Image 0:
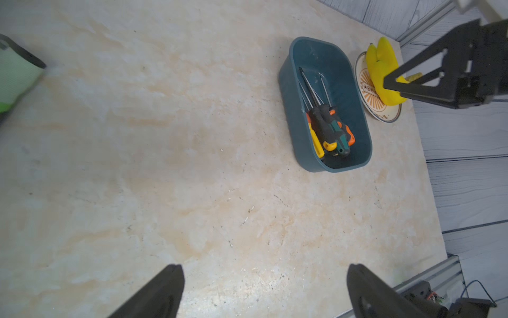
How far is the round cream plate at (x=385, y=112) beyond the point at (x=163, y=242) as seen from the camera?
About 26.8 cm further away.
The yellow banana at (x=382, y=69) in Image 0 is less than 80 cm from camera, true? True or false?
true
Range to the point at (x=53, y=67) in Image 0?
It's about 21.9 cm away.
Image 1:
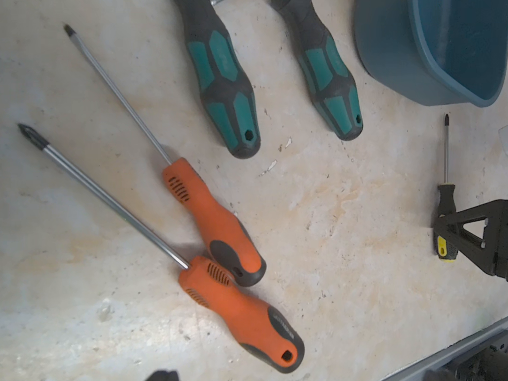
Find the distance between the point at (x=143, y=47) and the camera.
Estimated at 17.8 cm.
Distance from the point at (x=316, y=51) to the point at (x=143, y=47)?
Roughly 10.8 cm.
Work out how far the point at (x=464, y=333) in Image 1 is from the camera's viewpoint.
39.4 cm from the camera.
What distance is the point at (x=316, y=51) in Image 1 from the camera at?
Roughly 21.1 cm.
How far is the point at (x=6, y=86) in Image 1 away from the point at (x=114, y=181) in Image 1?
About 5.6 cm.
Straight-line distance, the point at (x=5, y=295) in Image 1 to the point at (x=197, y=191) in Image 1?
Roughly 9.4 cm in a straight line.
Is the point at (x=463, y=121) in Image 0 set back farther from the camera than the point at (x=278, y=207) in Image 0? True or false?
true
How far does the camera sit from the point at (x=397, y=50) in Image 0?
Roughly 63.5 cm.
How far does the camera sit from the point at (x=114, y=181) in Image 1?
Looks like 17.4 cm.
